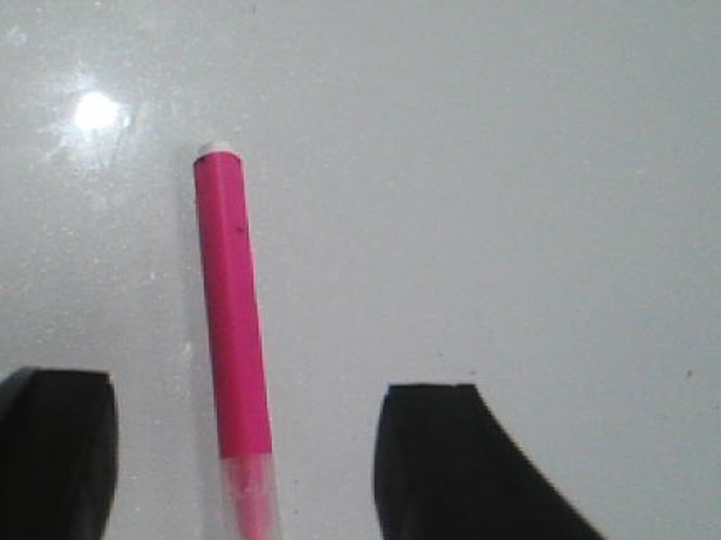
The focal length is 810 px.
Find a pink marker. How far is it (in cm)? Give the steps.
Location: (246, 444)
Edge pixels: (215, 388), (264, 384)
Apparent span = √((264 − 215)² + (388 − 384)²) = 49 px
Physical span ≈ 1.4 cm
Distance = focal length × physical span ÷ apparent span = 810 × 1.4 ÷ 49 = 23.1 cm
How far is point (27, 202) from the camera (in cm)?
25.7
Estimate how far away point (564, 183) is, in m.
0.282
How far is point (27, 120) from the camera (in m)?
0.266
